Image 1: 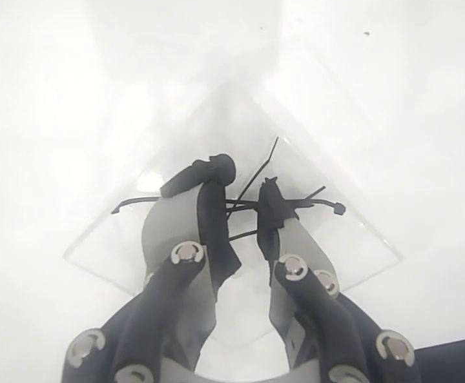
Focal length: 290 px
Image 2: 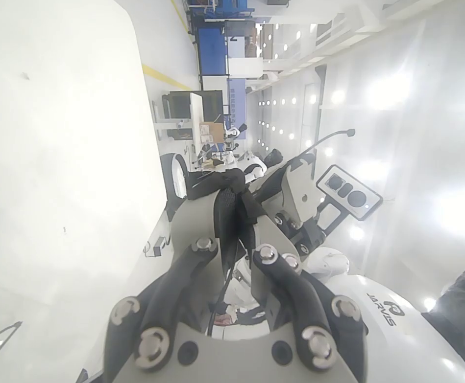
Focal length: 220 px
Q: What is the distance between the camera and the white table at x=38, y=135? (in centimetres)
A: 30.2 cm.
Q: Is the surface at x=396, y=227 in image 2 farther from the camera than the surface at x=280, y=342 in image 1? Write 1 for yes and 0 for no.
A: 1
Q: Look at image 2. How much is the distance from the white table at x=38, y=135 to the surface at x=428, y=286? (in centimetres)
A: 521.2 cm.
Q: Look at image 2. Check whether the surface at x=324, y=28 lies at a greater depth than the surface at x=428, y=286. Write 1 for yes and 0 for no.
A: 1
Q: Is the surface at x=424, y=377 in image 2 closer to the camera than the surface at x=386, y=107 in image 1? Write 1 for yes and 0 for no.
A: 0
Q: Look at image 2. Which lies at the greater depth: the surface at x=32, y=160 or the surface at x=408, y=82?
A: The surface at x=408, y=82.
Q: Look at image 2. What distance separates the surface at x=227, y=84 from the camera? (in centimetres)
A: 619.0 cm.
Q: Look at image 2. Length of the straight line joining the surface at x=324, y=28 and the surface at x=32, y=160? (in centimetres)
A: 718.4 cm.
